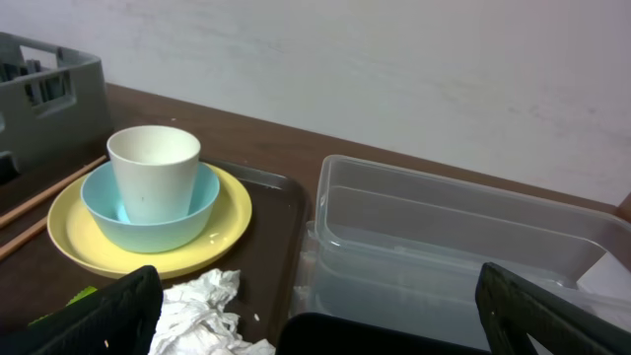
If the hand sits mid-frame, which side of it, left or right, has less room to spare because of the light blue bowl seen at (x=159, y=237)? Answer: left
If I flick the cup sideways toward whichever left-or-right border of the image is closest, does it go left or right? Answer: left
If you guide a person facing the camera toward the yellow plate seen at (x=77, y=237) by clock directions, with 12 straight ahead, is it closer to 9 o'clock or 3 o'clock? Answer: 3 o'clock
